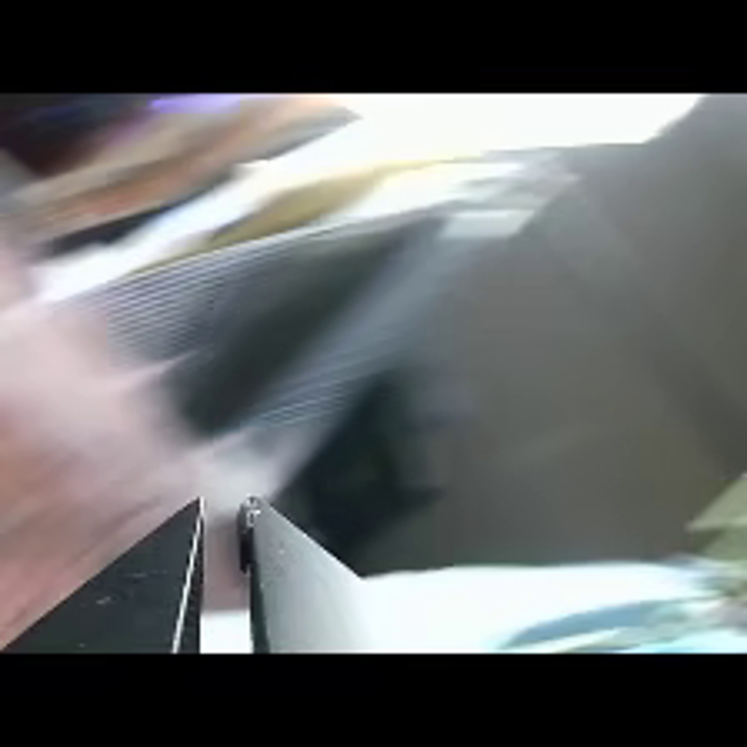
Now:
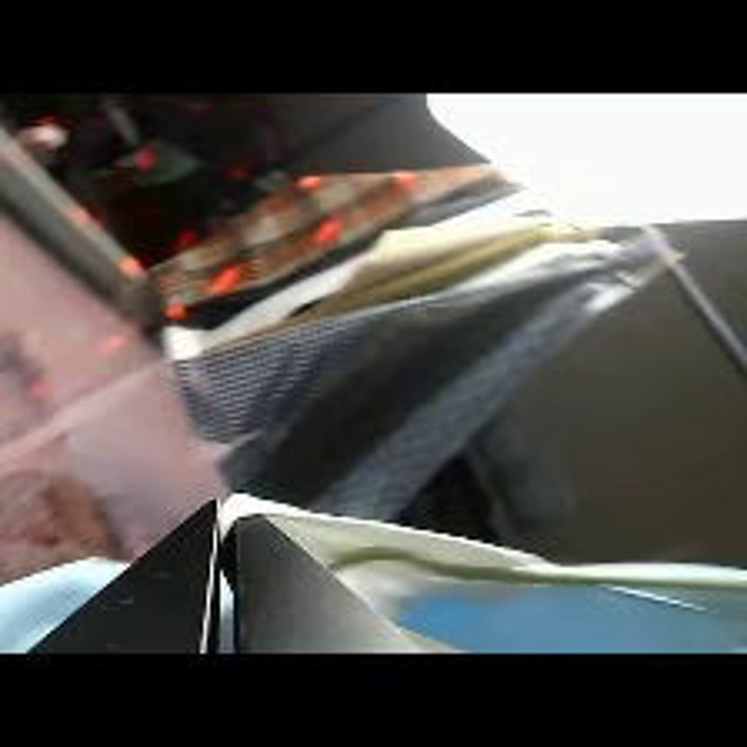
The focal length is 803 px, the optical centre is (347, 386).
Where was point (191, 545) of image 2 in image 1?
on the gripper
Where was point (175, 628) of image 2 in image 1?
on the gripper
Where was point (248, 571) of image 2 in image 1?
on the gripper
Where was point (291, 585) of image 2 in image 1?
on the gripper
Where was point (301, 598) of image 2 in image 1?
on the gripper
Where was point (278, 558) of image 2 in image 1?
on the gripper
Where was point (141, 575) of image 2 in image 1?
on the gripper
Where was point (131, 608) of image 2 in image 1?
on the gripper
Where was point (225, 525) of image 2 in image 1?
on the gripper
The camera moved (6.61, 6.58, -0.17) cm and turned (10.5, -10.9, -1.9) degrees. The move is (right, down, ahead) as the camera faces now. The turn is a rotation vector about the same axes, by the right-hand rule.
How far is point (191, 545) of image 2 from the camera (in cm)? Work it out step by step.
Same point in image 1: it moves with the camera, so can't triangulate
Depth by eye ≈ 13.4 cm
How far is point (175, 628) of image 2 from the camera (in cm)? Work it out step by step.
Same point in image 1: it moves with the camera, so can't triangulate
Depth by eye ≈ 10.6 cm
